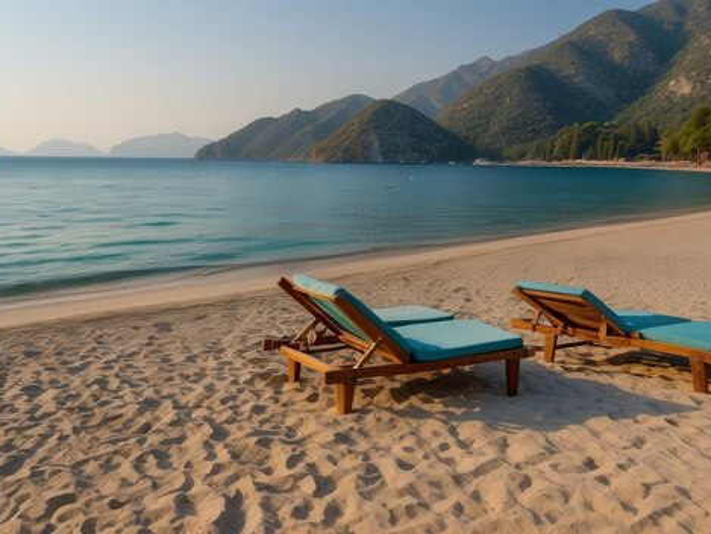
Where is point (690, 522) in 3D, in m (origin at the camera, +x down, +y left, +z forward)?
(1.38, -1.81, 3.70)

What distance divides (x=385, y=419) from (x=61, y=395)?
2902mm

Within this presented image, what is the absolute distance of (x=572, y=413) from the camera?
5.40 metres

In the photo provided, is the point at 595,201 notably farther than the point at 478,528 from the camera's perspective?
Yes

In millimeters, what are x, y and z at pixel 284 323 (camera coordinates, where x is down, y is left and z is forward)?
(773, 971, 8951)

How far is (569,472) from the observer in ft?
14.0

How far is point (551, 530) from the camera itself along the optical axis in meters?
3.61

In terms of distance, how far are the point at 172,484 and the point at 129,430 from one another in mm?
1073

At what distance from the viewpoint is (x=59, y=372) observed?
21.3 ft

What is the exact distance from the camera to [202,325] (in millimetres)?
8769

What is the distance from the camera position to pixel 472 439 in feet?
15.9

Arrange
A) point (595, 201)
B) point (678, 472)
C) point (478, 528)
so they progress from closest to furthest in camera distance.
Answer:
1. point (478, 528)
2. point (678, 472)
3. point (595, 201)

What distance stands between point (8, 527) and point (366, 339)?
312 centimetres

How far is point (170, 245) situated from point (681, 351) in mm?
17741

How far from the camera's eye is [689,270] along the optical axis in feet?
44.9

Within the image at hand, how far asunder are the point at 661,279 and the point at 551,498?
9964 millimetres

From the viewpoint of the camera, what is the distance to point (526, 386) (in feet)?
20.3

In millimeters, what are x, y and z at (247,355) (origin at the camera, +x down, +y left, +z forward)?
(967, 1175, 7158)

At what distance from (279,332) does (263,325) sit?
43 centimetres

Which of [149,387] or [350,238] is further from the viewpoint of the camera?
[350,238]

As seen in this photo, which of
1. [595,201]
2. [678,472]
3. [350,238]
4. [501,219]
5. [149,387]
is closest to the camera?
[678,472]

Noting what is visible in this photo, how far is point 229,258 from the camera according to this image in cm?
1871

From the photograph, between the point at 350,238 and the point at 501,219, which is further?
the point at 501,219
